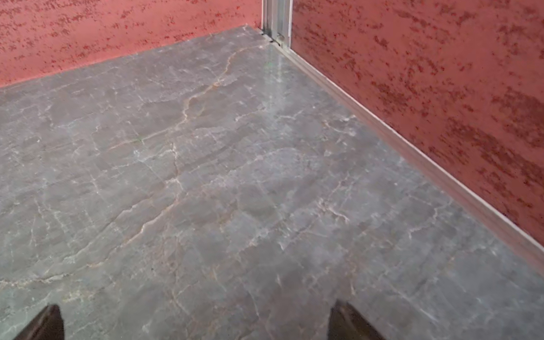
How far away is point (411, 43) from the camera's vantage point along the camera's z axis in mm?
336

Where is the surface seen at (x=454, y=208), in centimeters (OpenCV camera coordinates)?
(11.4, 2.1, 25.7)

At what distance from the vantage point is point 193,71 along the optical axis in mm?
383

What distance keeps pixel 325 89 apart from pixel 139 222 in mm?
231

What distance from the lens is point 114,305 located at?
0.190 m

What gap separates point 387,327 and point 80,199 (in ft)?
0.715

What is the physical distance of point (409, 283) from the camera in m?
0.219

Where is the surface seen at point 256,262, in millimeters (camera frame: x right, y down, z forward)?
(-13, 54, 218)

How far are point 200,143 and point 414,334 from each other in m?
0.191

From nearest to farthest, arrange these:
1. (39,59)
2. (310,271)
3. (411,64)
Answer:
(310,271) < (411,64) < (39,59)

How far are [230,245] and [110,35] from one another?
1.150 ft

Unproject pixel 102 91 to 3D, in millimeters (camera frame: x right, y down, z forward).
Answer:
(-198, -85, 349)

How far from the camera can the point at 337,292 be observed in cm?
21.0

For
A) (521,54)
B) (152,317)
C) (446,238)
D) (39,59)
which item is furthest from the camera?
(39,59)

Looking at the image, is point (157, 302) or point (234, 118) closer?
point (157, 302)

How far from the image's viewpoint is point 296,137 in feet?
0.994

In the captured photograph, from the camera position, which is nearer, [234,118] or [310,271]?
[310,271]

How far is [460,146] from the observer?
330mm

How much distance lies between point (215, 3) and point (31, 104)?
284 mm

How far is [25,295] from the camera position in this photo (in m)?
0.187

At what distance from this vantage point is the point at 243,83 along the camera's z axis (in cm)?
36.5

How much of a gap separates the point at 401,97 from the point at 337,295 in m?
0.227

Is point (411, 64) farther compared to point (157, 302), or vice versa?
point (411, 64)
